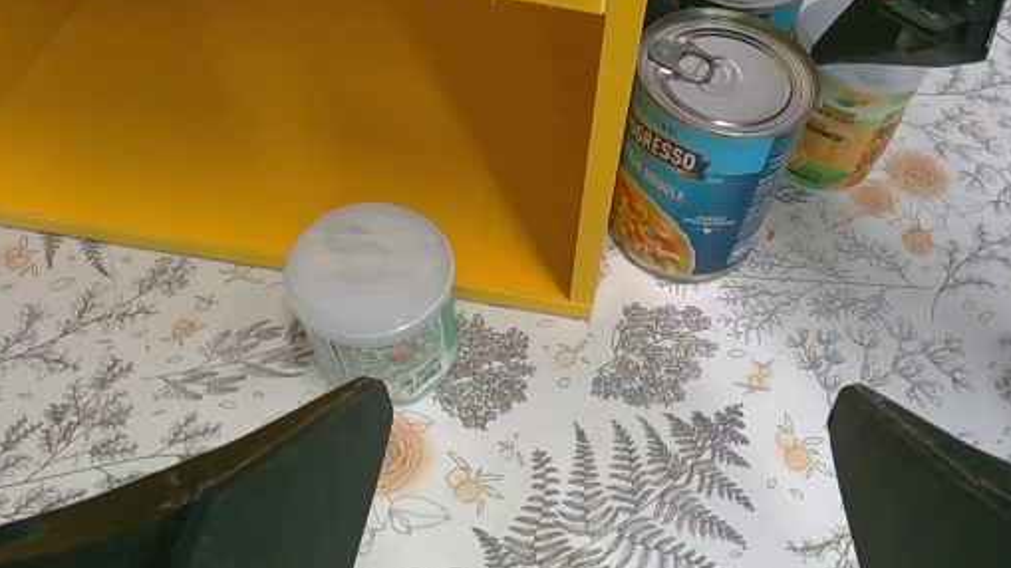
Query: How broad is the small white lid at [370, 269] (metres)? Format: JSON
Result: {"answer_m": 0.067}
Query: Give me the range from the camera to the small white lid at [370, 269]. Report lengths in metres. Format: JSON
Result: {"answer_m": 0.317}
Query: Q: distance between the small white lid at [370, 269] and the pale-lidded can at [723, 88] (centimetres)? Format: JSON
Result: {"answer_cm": 17.3}
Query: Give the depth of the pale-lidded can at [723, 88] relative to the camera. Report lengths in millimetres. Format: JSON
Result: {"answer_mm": 348}
